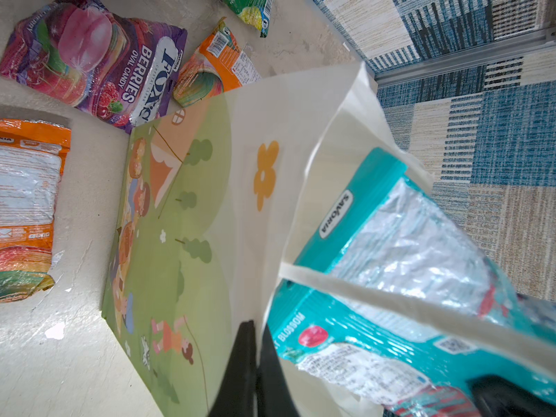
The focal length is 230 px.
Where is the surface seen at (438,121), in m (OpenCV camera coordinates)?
(0.441, -0.229, 0.692)

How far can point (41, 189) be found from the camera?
0.188 meters

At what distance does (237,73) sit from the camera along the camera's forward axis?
32.8 cm

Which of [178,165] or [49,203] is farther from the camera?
[49,203]

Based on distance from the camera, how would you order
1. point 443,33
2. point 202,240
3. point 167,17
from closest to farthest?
point 202,240, point 167,17, point 443,33

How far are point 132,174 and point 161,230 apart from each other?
10.4 centimetres

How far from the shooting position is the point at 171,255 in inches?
5.71

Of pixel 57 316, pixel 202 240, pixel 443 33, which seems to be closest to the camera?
pixel 202 240

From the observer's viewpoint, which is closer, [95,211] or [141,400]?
[95,211]

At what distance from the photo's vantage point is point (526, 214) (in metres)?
0.579

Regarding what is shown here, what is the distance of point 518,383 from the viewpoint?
122mm

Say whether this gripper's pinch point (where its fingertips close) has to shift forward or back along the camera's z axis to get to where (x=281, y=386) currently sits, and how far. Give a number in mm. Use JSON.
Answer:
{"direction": "back", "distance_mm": 31}

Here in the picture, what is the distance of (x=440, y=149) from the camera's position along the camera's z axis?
68.7 cm

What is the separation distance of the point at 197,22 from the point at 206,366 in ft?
1.227

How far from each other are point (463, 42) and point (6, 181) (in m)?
0.892

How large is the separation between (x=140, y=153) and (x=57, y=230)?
11.9 centimetres

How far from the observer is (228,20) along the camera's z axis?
339 millimetres

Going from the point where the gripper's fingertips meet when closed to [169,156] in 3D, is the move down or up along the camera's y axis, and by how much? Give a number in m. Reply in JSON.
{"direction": "up", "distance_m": 0.084}

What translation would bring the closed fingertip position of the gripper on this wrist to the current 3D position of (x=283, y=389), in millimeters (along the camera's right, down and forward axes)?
(12, -3, -31)

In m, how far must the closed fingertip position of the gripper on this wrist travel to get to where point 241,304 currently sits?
0.012

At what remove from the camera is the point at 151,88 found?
0.770 ft

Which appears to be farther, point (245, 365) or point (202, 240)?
point (202, 240)

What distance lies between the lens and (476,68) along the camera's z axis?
64.4 centimetres

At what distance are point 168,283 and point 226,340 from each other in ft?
0.215

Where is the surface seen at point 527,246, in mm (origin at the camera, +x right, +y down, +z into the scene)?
(540, 77, 575)

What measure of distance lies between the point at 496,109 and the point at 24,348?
3.112 feet

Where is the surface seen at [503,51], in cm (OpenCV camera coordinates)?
(53.4, -35.0, 60.7)
